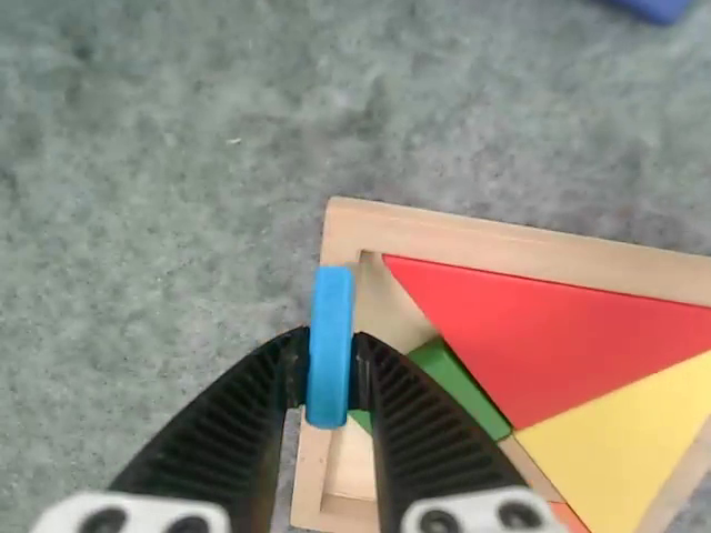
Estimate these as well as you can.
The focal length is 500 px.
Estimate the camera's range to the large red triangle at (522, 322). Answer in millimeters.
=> 128 mm, roughly.
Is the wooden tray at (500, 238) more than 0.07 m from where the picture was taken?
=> Yes.
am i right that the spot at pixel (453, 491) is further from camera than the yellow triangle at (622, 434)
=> No.
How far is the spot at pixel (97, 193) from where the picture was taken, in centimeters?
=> Depth: 12.9 cm.
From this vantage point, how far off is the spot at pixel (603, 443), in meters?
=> 0.146 m, roughly.
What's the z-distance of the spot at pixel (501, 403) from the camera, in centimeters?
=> About 14.1 cm.
